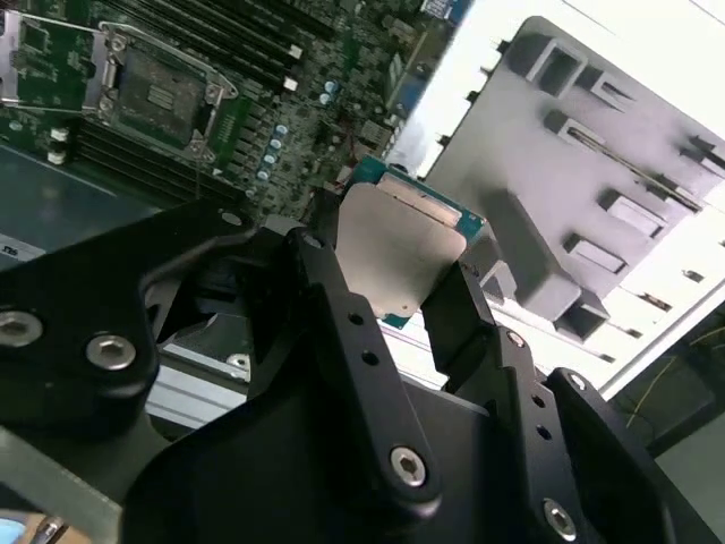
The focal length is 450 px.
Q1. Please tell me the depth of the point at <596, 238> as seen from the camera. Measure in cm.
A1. Around 40.1 cm.

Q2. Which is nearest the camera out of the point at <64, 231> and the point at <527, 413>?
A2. The point at <527, 413> is nearer the lens.

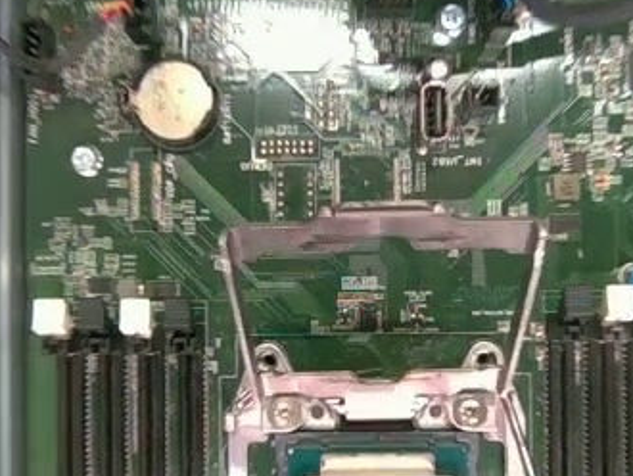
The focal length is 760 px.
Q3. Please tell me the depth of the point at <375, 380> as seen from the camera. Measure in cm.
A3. Around 19.3 cm.

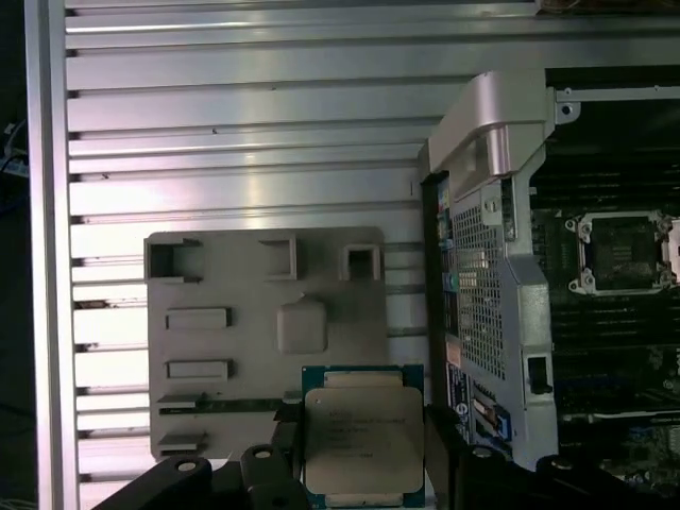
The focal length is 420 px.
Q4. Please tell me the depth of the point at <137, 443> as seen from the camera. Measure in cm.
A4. Around 38.6 cm.

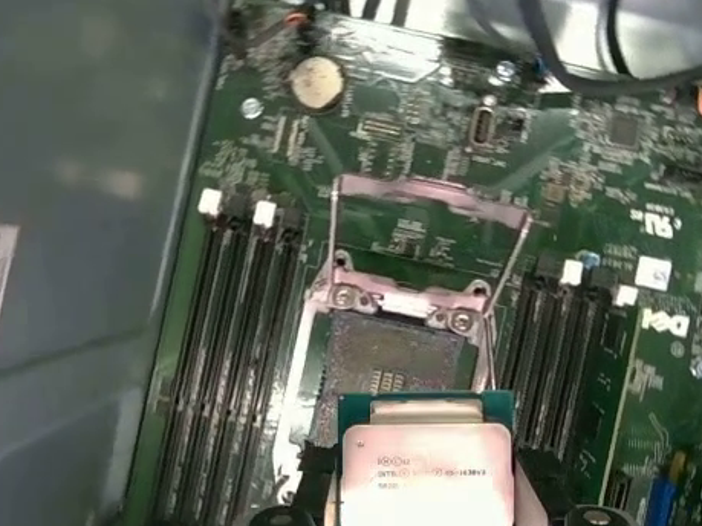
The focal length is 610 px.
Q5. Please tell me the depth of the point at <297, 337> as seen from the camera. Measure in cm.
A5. Around 24.0 cm.

